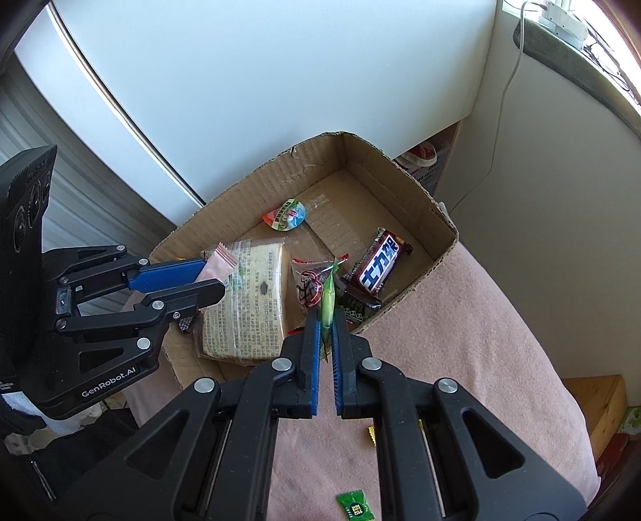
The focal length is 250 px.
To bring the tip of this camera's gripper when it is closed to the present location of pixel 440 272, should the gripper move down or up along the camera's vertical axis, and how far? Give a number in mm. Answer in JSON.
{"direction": "up", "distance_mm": 21}

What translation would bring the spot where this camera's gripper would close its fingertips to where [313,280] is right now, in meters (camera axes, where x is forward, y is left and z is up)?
(0.076, 0.007, 0.017)

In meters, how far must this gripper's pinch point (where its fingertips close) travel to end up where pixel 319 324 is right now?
0.024

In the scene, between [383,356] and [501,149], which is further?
[501,149]

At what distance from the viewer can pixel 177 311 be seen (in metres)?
0.123

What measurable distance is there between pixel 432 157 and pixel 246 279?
0.572 meters

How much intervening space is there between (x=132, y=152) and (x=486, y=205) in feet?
2.460

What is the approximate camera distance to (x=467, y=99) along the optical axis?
403 millimetres

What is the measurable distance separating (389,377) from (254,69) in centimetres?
25.6

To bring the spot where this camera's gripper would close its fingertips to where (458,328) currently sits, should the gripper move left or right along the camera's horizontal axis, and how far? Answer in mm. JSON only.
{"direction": "right", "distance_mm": 130}

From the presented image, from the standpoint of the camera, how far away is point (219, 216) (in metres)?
0.241

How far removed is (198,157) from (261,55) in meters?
0.121

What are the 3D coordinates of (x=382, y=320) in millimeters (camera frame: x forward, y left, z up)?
(222, -58, -60)

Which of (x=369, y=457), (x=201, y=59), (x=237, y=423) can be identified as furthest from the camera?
(x=369, y=457)

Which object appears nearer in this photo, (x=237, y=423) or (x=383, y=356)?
(x=237, y=423)

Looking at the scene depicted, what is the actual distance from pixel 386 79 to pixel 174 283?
347mm

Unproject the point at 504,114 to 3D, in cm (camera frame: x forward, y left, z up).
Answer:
(35.1, -39.3, 30.4)

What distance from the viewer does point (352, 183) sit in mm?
275

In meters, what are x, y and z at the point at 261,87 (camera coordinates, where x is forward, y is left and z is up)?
(0.200, 0.058, 0.168)

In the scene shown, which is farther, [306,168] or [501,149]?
[501,149]

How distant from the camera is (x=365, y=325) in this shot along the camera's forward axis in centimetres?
16.4

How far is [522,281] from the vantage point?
0.555 m

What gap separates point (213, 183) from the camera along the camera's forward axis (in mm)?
259

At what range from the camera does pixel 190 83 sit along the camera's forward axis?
15.4 cm

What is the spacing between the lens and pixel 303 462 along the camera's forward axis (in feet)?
0.583

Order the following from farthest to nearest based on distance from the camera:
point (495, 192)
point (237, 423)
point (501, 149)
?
point (495, 192) > point (501, 149) > point (237, 423)

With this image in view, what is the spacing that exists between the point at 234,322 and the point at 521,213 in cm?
65.1
